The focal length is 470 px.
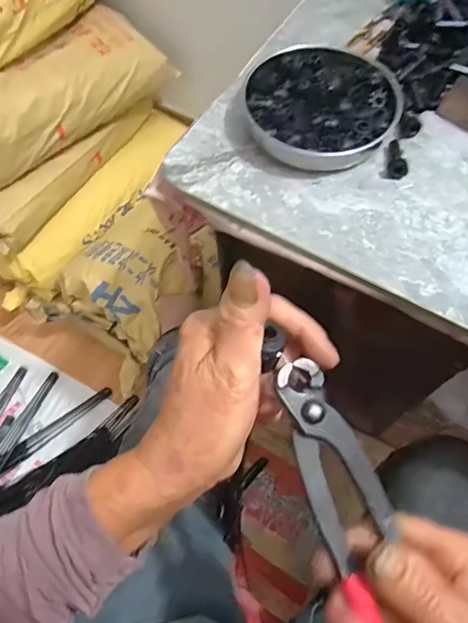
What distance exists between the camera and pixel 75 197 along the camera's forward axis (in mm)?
1201

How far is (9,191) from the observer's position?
1038 mm

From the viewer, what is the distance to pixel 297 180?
424 millimetres

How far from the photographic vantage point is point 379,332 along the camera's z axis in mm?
1003

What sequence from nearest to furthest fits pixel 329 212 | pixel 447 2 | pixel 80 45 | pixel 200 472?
pixel 200 472, pixel 329 212, pixel 447 2, pixel 80 45

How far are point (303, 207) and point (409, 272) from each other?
105 mm

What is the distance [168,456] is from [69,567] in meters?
0.081

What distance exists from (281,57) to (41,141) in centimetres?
73.8

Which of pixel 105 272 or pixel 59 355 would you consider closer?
pixel 105 272

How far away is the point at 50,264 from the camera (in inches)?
47.08

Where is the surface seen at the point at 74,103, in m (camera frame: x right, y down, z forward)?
(-0.346, -0.451, 1.023)

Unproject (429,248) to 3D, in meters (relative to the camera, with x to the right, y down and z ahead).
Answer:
(0.160, -0.052, 0.387)

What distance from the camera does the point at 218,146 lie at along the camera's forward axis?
17.42 inches

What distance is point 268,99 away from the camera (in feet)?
1.447

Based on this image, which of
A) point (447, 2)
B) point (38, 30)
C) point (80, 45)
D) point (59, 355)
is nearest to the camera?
point (447, 2)

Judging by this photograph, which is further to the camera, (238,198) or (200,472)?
(238,198)

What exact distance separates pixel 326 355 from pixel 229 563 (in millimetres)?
333

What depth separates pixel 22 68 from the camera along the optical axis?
98.9 centimetres

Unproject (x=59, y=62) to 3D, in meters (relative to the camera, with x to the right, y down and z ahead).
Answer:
(-0.384, -0.547, 1.036)

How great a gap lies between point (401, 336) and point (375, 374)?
0.097 metres

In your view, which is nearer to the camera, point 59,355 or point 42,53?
point 42,53

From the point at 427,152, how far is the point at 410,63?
11.0 cm

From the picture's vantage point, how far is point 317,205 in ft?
1.338
